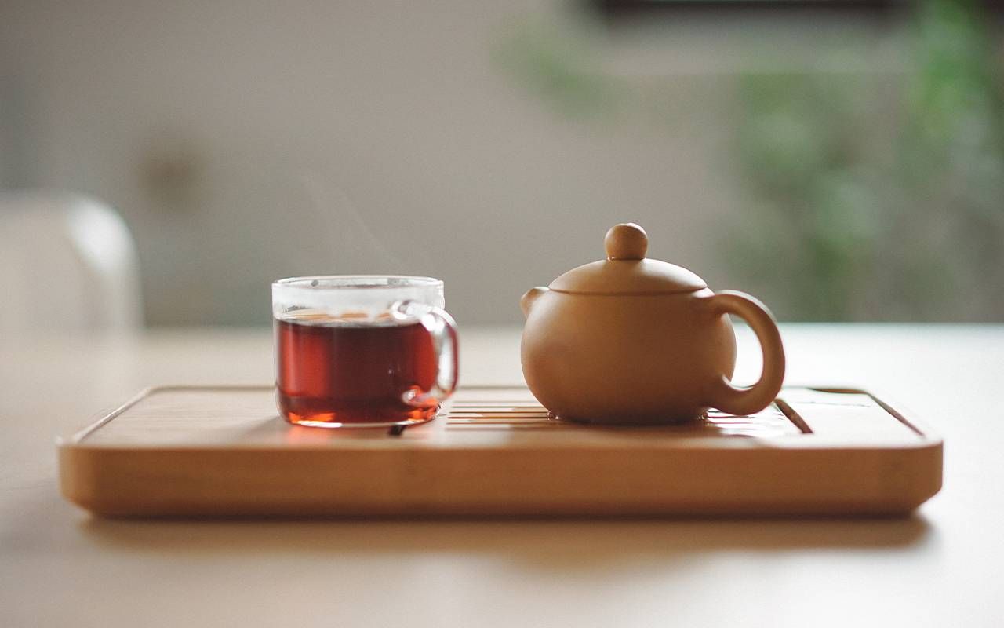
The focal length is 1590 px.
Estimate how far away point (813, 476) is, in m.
0.68
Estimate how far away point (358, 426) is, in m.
0.73
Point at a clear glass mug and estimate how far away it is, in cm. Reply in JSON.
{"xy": [362, 350], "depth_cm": 73.3}
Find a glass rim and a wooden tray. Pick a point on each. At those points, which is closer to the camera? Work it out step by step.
Glass rim: at (361, 284), depth ≈ 76.5 cm
Wooden tray: at (498, 459), depth ≈ 68.2 cm
Comparison: 68.2 < 76.5
Closer: wooden tray
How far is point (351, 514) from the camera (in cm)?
69.3
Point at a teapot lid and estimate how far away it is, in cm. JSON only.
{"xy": [627, 268], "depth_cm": 74.1}
